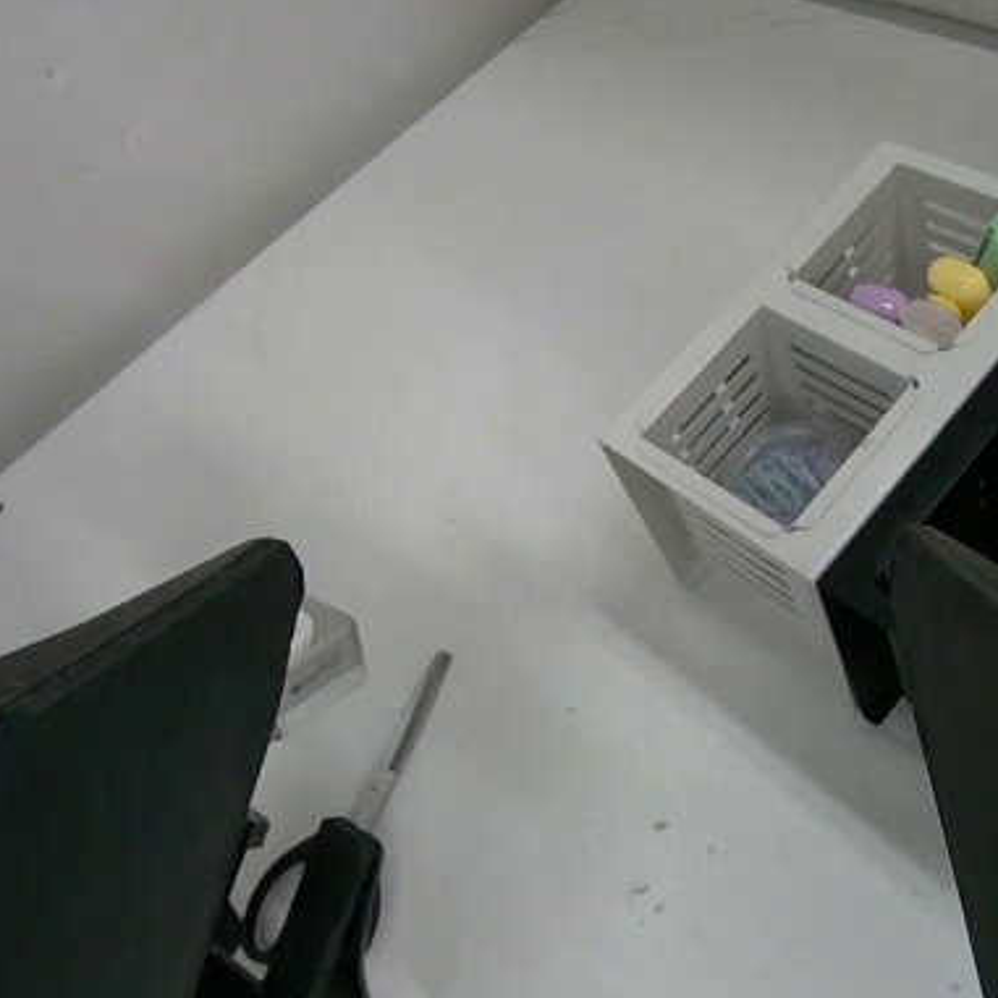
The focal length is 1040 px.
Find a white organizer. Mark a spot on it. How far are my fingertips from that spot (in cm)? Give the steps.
Where the fingertips would meet: at (592, 555), depth ≈ 14.9 cm
White organizer: at (789, 349), depth ≈ 42.5 cm
Forward = object depth - fingertip depth = 42.5 - 14.9 = 27.6 cm
Right of the fingertips ≈ 7.1 cm
Down from the fingertips ≈ -4.8 cm
Total distance = sqrt(forward^2 + right^2 + down^2) = sqrt(27.6^2 + 7.1^2 + (-4.8)^2) = 28.9 cm
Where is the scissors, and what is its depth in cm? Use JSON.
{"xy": [299, 931], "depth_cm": 42.4}
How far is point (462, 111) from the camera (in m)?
0.801
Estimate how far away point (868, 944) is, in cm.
38.9
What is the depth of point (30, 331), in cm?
72.5
